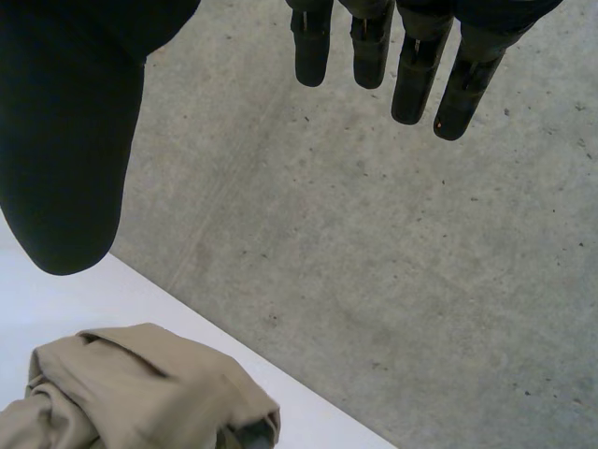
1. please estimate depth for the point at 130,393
Approx. 28.7 cm.
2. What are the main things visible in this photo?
Black robotic fingers, tan fabric, a white surface and a grey floor
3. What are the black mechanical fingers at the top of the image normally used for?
Grasping and handling objects
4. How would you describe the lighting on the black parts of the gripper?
Dark and shadowed, with little visible detail
